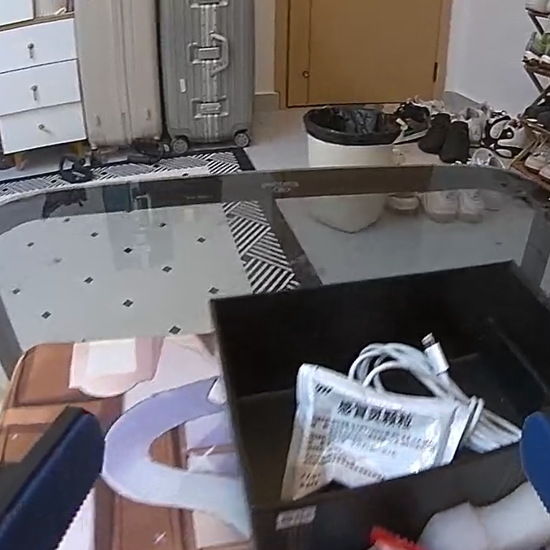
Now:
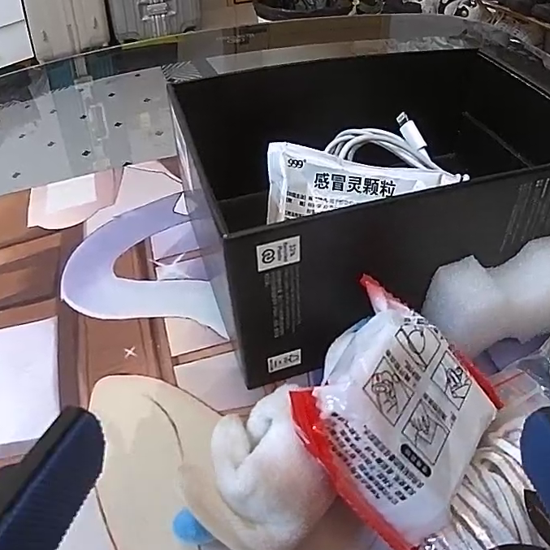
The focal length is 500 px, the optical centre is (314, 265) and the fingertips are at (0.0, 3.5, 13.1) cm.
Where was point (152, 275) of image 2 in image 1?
[184, 464]
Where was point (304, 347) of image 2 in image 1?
out of view
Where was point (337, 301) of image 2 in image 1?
[345, 527]
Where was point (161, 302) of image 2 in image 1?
[190, 494]
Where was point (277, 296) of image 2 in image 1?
[292, 538]
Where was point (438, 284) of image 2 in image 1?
[434, 527]
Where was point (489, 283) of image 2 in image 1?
[480, 532]
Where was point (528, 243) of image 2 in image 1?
[523, 484]
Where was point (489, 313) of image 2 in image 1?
out of view
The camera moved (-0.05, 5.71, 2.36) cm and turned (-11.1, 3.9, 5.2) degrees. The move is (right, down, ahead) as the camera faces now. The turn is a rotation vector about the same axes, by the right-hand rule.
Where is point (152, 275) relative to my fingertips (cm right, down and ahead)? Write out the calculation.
Match in image 1: (184, 464)
Lens distortion: too large to triangulate
Depth by eye ≈ 22.3 cm
Right of the camera ≈ -7.5 cm
Down from the camera ≈ 0.5 cm
Offset = (right, down, depth) - fingertips = (-7.5, 0.5, 22.3) - (0.0, 3.5, 13.1) = (-7.5, -3.0, 9.2) cm
Between the fingers? no
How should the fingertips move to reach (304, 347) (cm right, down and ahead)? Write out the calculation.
Match in image 1: out of view, so can't triangulate
Depth by eye ≈ 17.4 cm
Right of the camera = (x - centre x) × depth / focal length = (304 - 314) × 17.4 / 500 = -0.3 cm
Down from the camera = (y - centre y) × depth / focal length = (347 - 265) × 17.4 / 500 = 2.9 cm
Offset = (right, down, depth) - fingertips = (-0.3, 2.9, 17.4) - (0.0, 3.5, 13.1) = (-0.3, -0.6, 4.3) cm
Between the fingers? no
